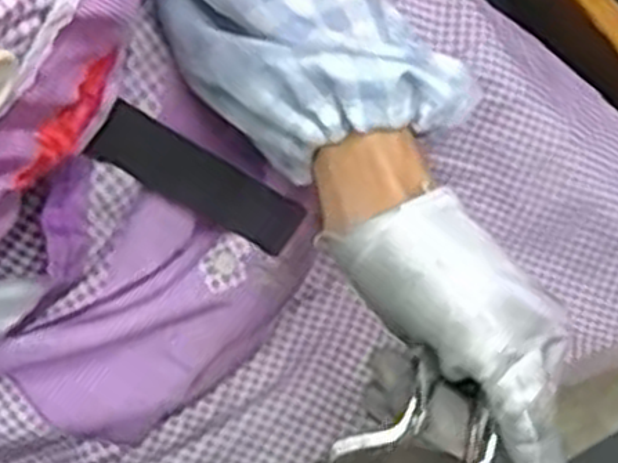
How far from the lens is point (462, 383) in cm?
36.1

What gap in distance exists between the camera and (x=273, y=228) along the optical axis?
0.442 meters

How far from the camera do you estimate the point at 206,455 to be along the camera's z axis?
484 mm

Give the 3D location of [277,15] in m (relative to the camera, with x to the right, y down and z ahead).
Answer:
(-0.010, -0.075, 0.365)

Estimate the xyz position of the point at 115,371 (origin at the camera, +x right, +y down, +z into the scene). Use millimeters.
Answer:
(-82, 61, 456)

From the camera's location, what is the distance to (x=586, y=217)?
570mm

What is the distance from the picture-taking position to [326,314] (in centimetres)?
51.7

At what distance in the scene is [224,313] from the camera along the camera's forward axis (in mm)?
449

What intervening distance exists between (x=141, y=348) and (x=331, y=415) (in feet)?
0.337

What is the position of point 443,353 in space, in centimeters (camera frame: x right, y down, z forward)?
(4.7, 4.2, 35.0)

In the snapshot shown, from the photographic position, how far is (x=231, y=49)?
1.200 feet

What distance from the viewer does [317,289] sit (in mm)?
520

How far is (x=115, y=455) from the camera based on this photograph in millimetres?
489
